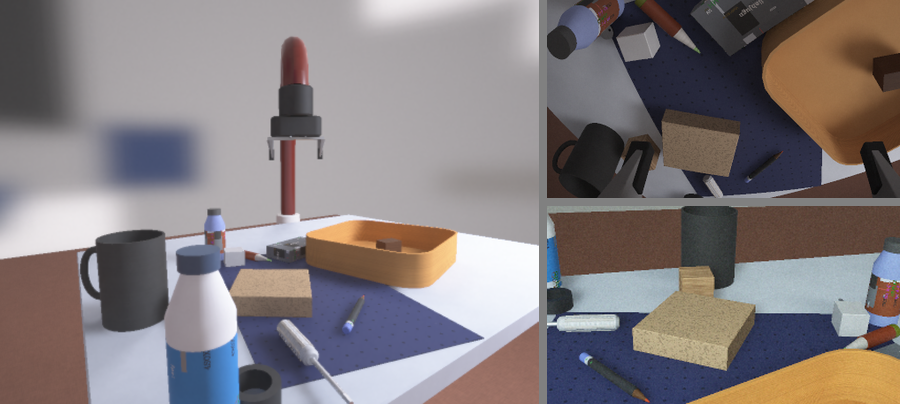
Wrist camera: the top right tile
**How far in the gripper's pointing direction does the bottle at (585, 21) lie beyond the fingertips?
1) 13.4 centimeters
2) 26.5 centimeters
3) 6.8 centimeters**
1) 13.4 centimeters

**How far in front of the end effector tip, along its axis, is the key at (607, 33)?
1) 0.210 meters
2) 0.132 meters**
1) 0.210 meters

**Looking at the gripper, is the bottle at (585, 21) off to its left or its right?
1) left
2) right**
1) left

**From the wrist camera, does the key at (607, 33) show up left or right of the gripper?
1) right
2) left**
2) left

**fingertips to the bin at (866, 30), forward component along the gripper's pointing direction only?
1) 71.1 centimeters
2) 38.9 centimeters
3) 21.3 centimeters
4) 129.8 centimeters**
3) 21.3 centimeters

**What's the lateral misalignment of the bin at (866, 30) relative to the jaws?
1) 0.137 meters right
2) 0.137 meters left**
1) 0.137 meters right

